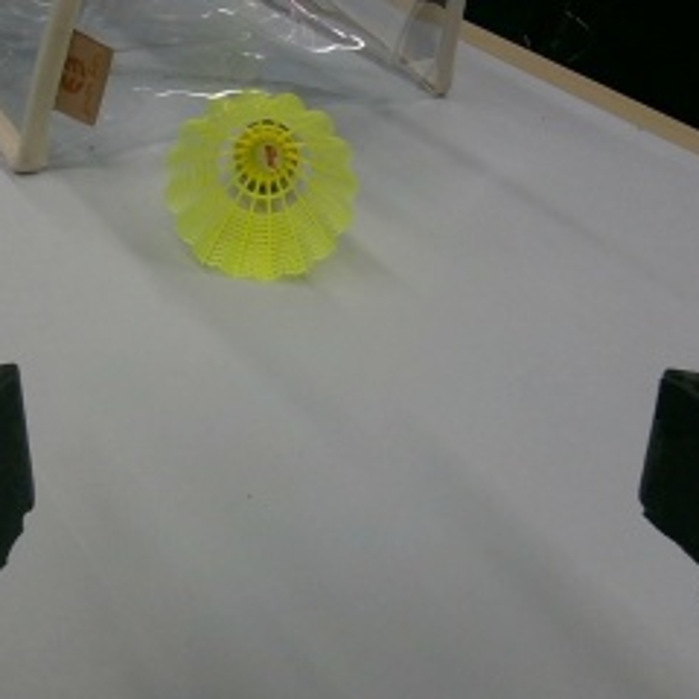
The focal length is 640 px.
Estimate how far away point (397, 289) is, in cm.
23.7
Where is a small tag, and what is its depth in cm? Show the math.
Pixel: (88, 62)
Edge pixels: (62, 71), (107, 84)
Apparent span = sqrt((107 - 62)^2 + (84 - 71)^2) = 47 px
Actual span: about 1.9 cm
Depth = focal length * actual span / apparent span = 640 * 1.9 / 47 = 25.9 cm
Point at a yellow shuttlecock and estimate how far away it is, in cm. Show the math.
Pixel: (263, 184)
Edge pixels: (170, 186), (356, 186)
Apparent span = 356 - 170 = 186 px
Actual span: about 6.4 cm
Depth = focal length * actual span / apparent span = 640 * 6.4 / 186 = 22.0 cm
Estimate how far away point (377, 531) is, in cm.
16.7
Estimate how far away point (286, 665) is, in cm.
14.1
